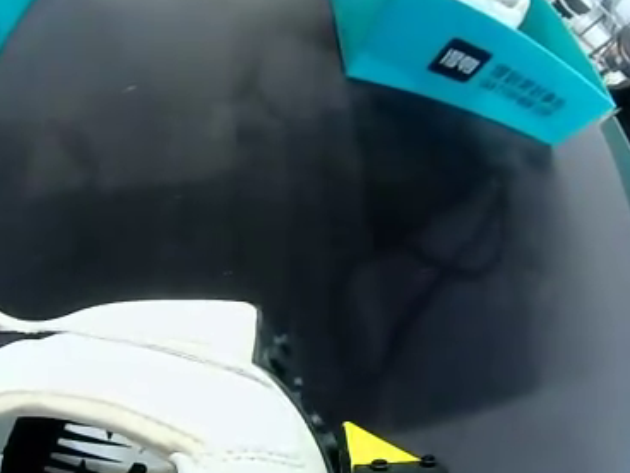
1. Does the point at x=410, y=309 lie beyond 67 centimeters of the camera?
no
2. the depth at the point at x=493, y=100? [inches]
15
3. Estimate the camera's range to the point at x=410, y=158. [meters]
0.35
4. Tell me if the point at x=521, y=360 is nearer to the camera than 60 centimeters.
yes
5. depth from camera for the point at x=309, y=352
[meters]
0.25
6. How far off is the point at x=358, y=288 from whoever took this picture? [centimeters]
28
